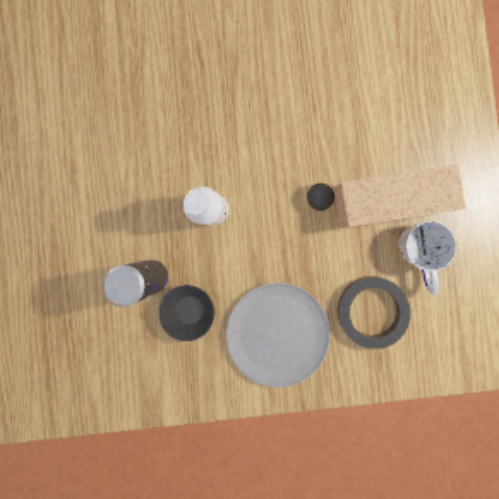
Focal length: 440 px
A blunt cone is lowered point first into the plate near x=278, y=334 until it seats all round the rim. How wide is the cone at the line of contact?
154mm.
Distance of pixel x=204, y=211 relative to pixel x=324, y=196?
194mm.
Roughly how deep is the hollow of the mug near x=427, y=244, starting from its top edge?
58mm.
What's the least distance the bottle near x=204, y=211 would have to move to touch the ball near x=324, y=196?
122mm.
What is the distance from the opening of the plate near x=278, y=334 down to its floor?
10mm.
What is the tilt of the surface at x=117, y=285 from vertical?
90°.
